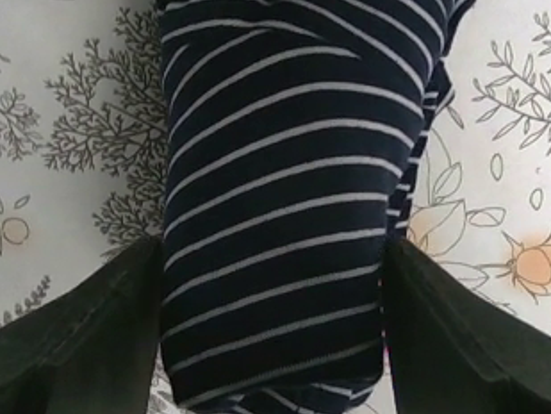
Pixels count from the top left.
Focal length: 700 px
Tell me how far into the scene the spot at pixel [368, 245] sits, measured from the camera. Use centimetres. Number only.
13.3

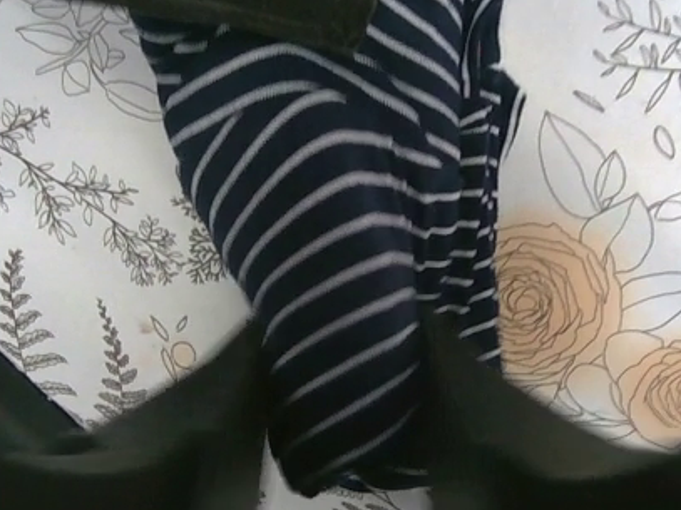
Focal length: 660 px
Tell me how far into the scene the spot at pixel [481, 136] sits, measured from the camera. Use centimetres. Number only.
14.3

